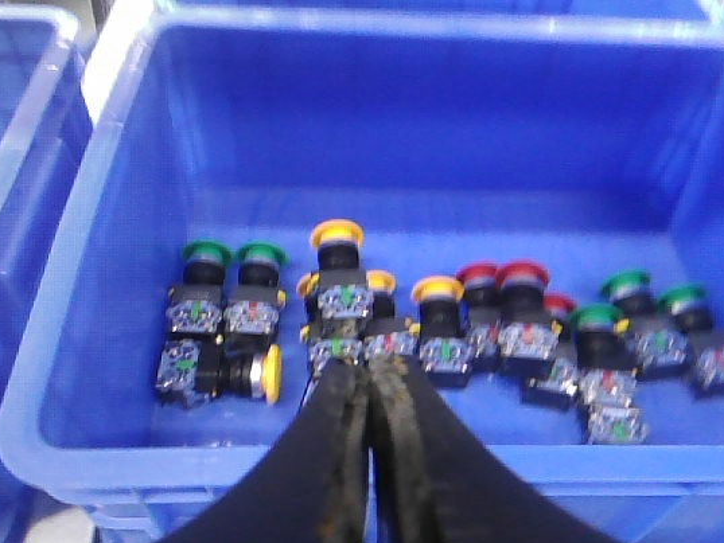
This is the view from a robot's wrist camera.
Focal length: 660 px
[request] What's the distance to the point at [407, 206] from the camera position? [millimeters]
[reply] 563 mm
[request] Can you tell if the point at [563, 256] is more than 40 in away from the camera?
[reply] nope
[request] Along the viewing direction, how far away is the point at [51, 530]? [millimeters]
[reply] 377 mm
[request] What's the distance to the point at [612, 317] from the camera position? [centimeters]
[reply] 46.7 cm
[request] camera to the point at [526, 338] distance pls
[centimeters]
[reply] 42.5 cm
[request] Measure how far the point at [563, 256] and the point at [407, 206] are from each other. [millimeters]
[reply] 135 mm
